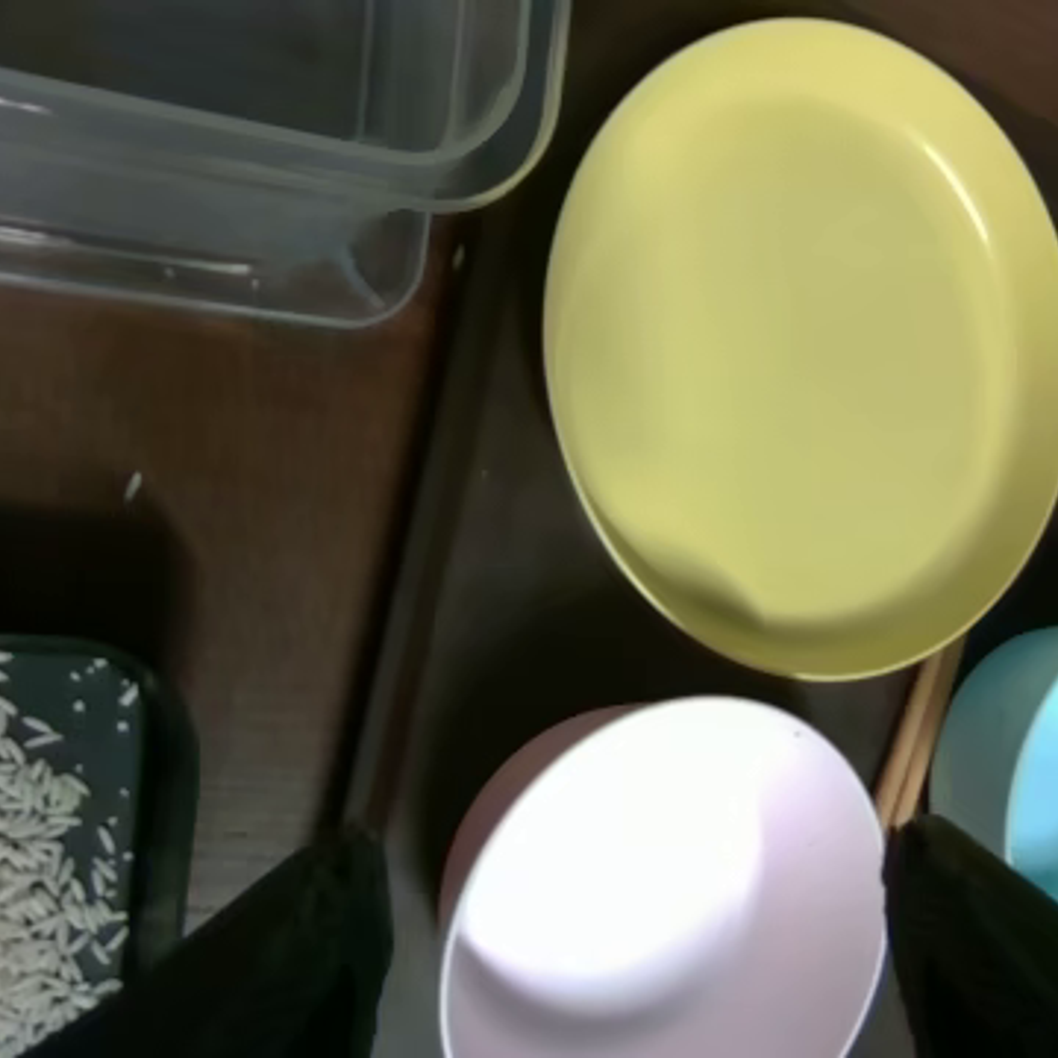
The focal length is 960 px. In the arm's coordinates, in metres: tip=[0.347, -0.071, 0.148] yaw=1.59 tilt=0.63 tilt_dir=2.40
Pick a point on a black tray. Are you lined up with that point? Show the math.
Black tray: pixel (527, 642)
Where the gripper would land if lowered vertically: (338, 657)
Offset right in the image: about 0.048 m
Offset up in the image: about 0.002 m
Image right, in the arm's axes = (cos(yaw), sin(yaw)) = (cos(1.59), sin(1.59)) = (-0.019, 1.000)
Image up, in the arm's axes = (-sin(yaw), cos(yaw)) = (-1.000, -0.019)
Move = offset right * image right + offset up * image up = 0.048 * (-0.019, 1.000) + 0.002 * (-1.000, -0.019) = (-0.003, 0.048) m
Goal = tip + move = (0.347, -0.071) + (-0.003, 0.048) = (0.344, -0.023) m
Distance to move = sqrt((-0.003)^2 + 0.048^2) = 0.048 m
Lined up (within 0.02 m)? 0.048 >= 0.02, so no
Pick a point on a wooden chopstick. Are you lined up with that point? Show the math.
Wooden chopstick: pixel (921, 724)
Where the gripper would land if lowered vertically: (338, 657)
Offset right in the image: about 0.183 m
Offset up in the image: about -0.033 m
Image right, in the arm's axes = (cos(yaw), sin(yaw)) = (cos(1.59), sin(1.59)) = (-0.019, 1.000)
Image up, in the arm's axes = (-sin(yaw), cos(yaw)) = (-1.000, -0.019)
Move = offset right * image right + offset up * image up = 0.183 * (-0.019, 1.000) + (-0.033) * (-1.000, -0.019) = (0.030, 0.184) m
Goal = tip + move = (0.347, -0.071) + (0.030, 0.184) = (0.377, 0.113) m
Distance to move = sqrt(0.030^2 + 0.184^2) = 0.186 m
Lined up (within 0.02 m)? 0.186 >= 0.02, so no
